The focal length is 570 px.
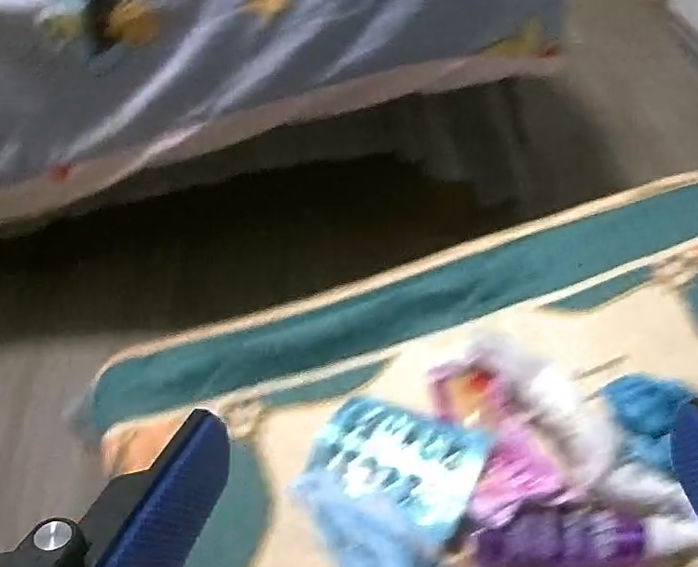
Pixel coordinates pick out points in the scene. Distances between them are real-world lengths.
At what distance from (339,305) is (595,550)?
230mm

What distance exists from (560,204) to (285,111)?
42.0 centimetres

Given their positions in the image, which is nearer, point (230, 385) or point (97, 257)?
point (230, 385)

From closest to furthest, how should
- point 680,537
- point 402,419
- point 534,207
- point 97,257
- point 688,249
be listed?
point 680,537, point 402,419, point 688,249, point 534,207, point 97,257

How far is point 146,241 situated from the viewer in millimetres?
861

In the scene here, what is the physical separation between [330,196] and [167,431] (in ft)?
1.77

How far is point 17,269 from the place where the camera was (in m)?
0.89

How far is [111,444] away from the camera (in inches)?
14.35

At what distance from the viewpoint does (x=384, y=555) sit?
0.847 feet

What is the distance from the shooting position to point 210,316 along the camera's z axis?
0.74 m

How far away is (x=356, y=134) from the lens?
610 millimetres

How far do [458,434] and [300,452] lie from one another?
97mm

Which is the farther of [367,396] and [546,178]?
[546,178]

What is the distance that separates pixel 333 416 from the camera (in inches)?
13.89

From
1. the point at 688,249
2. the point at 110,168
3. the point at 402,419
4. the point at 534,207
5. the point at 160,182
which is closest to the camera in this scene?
the point at 402,419

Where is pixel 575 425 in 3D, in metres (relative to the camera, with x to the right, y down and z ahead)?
(0.118, 0.077, 0.281)

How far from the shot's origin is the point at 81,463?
2.058 feet

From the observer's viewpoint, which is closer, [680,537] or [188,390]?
[680,537]

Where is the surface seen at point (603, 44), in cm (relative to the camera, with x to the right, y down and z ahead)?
(51.3, -50.0, 102.9)

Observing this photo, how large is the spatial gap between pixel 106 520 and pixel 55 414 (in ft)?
2.33

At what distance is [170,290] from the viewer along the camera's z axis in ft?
2.57

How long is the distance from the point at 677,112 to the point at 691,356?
721 millimetres

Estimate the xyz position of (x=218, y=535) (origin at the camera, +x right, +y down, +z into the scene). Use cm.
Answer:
(-8.2, 14.9, 31.3)
